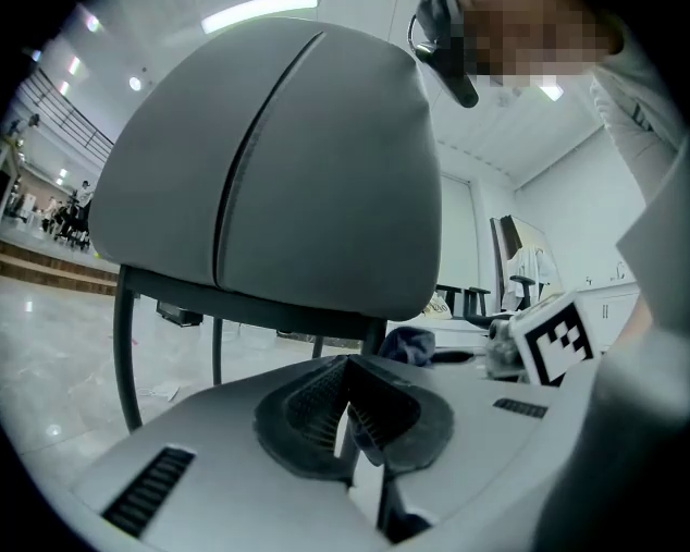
Prompt: What distance is the point at (440, 150) from the camera at? Use feet. Number only.
Response: 6.4

Prompt: What distance is the point at (207, 313) from the camera at? Use feet. Number only.
Response: 0.5

Prompt: What distance is the point at (463, 150) from the camera at? Use feet. Number only.
Response: 6.3

Prompt: What distance is the point at (287, 328) from the camera at? Use feet. Number only.
Response: 0.6

Prompt: What distance is the point at (239, 358) from the camera at? Use feet. Number only.
Response: 2.7

Prompt: What distance is the point at (465, 203) from the camera at? Use feet. Number only.
Response: 7.0

Prompt: Can you tell how far the point at (307, 339) is from the camera? Use feet. Number only.
Response: 5.0

